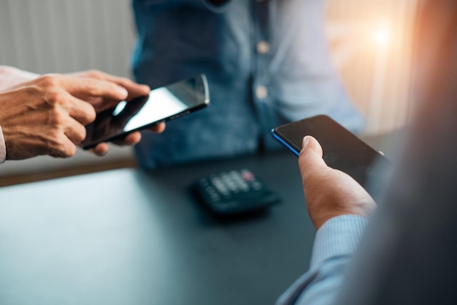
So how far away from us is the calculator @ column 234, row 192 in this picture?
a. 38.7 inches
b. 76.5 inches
a
